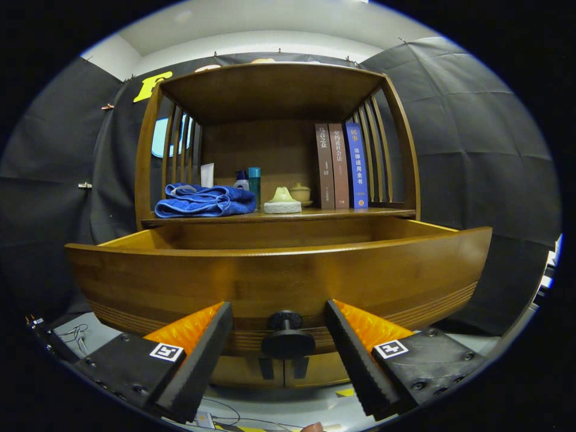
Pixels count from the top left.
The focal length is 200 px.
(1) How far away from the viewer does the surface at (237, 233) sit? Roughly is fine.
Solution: About 40 cm.
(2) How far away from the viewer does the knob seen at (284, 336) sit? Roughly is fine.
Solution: About 10 cm.
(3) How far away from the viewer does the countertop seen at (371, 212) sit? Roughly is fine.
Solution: About 32 cm.
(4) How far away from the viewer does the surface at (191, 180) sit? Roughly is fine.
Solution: About 54 cm.
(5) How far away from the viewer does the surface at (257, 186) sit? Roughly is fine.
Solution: About 58 cm.
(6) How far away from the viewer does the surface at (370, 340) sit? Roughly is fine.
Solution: About 8 cm.
